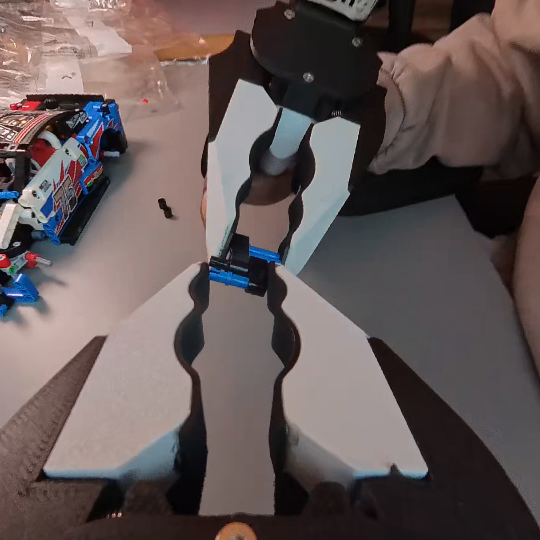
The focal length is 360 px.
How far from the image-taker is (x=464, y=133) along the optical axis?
333mm

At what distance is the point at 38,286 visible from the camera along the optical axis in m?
0.27

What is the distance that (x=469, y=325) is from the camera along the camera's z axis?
252 mm

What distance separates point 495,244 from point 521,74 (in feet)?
0.44

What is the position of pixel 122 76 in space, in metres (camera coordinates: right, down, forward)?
(-0.200, -0.251, 0.481)

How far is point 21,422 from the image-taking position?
2.54 inches

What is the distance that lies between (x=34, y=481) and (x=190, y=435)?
0.03m

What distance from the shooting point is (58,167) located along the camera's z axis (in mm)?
305

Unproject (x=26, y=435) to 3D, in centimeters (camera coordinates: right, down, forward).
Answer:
(-4.7, 3.2, 6.2)

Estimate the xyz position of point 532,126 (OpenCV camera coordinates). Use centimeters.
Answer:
(21.8, -11.8, 33.8)

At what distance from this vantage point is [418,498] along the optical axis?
0.06m

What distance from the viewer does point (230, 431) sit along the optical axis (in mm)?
196

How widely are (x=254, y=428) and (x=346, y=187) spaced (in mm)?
140

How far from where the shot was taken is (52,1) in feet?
1.65

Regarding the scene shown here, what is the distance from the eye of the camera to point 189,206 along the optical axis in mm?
340
